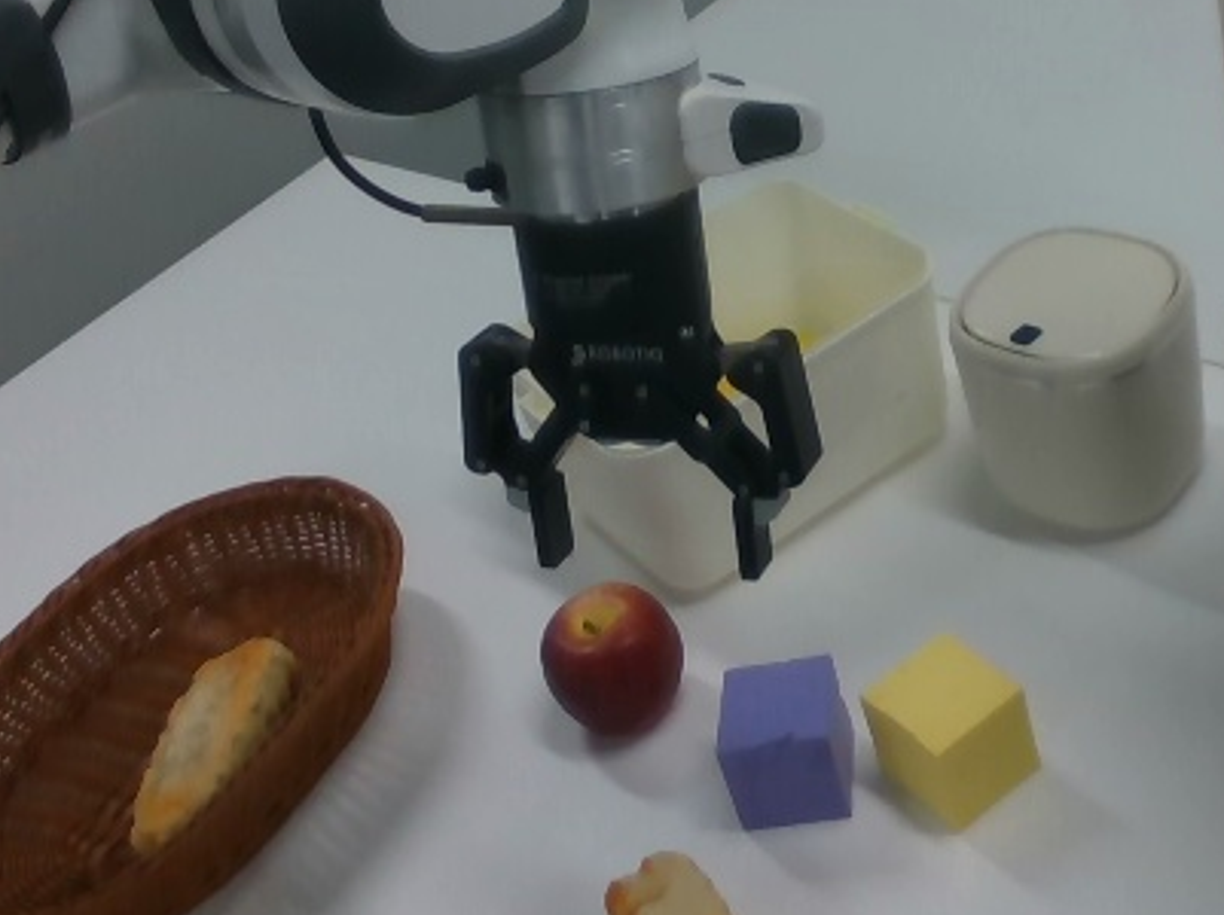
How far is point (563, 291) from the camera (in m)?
0.712
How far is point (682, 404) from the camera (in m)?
0.742
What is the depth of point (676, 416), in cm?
73.8
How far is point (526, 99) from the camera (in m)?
0.680
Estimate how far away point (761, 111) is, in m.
0.720
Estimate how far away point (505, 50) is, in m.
0.630
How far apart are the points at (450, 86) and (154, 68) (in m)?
0.129
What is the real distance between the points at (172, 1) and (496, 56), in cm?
12.1
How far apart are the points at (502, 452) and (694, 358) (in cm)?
10.6
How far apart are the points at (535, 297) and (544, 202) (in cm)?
4.7
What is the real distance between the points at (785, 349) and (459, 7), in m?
0.204
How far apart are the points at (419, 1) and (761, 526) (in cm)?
26.9
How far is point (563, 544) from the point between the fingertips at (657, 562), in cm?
4.4
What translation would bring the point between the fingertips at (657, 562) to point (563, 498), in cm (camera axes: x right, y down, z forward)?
-4.2, -2.5, 1.3
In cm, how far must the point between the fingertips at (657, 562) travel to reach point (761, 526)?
5.8
